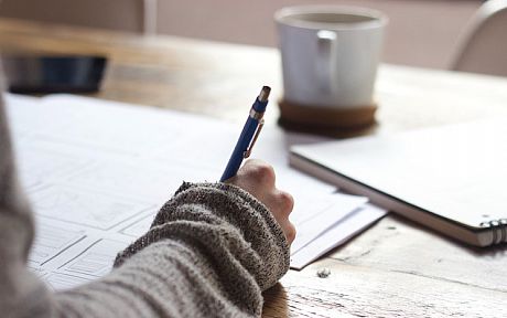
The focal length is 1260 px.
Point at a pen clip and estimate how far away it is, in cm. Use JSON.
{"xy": [255, 139], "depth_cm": 85.4}
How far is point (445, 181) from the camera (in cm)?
94.7
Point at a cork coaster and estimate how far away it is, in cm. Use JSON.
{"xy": [324, 118], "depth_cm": 111.7}
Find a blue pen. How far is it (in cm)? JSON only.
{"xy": [248, 135], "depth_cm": 85.3}
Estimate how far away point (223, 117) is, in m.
1.152
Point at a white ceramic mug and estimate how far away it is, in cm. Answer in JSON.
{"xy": [330, 54], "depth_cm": 108.7}
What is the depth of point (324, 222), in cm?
90.1
